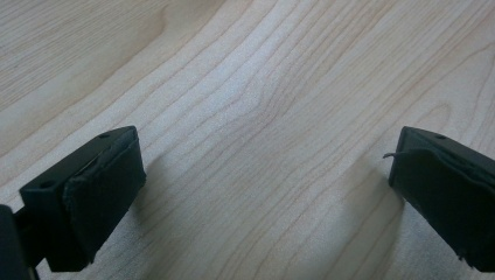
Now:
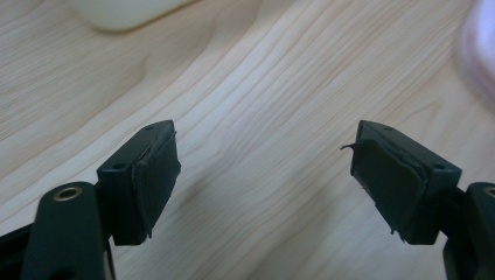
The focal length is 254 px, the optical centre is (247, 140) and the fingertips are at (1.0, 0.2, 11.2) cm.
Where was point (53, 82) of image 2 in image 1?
[63, 38]
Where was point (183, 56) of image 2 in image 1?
[206, 4]
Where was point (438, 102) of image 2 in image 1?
out of view
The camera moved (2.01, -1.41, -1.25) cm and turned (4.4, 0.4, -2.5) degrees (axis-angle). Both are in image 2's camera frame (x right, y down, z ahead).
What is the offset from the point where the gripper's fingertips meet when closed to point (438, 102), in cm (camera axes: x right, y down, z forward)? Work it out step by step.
Match in image 1: out of view, so can't triangulate
Depth ~ 13.9 cm
Right of the camera = (x - centre x) * depth / focal length = (438 - 247) * 13.9 / 254 = 10.5 cm
Down from the camera = (y - centre y) * depth / focal length = (102 - 140) * 13.9 / 254 = -2.1 cm
From the fingertips = (right, down, depth) - fingertips = (10.5, -2.1, 13.9) - (1.0, 0.2, 11.2) = (9.5, -2.3, 2.7) cm
Is that point where the fingertips would close? no
